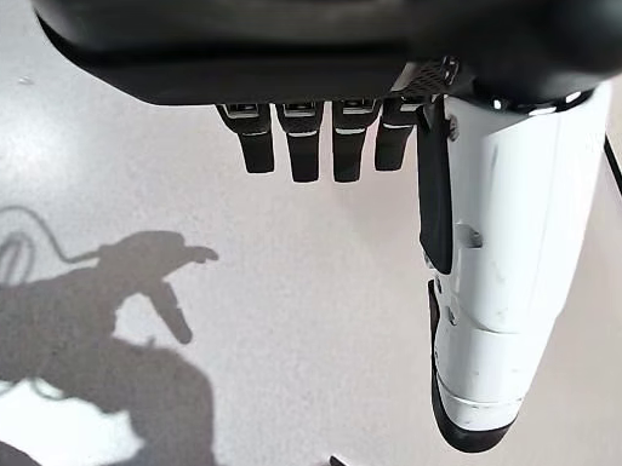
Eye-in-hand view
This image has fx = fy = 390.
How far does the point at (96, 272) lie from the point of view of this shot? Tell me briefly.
Relative to the camera, the point at (96, 272) sits at a depth of 0.543 meters.

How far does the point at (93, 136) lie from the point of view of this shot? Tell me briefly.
Relative to the camera, the point at (93, 136) sits at a depth of 0.597 meters.

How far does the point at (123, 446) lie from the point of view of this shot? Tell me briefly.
Relative to the camera, the point at (123, 446) sits at a depth of 0.502 meters.

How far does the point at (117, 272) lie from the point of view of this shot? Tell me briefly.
Relative to the camera, the point at (117, 272) sits at a depth of 0.555 meters.

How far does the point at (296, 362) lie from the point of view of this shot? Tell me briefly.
Relative to the camera, the point at (296, 362) sits at a depth of 0.646 meters.

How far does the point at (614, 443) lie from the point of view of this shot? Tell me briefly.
Relative to the camera, the point at (614, 443) sits at a depth of 0.960 meters.

